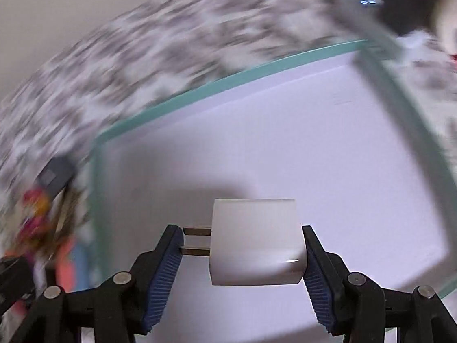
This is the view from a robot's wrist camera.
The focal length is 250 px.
From the image, the width of the white charger block at pixel <257, 245> is estimated at 4 cm.
The white charger block at pixel <257, 245> sits 10 cm from the camera.
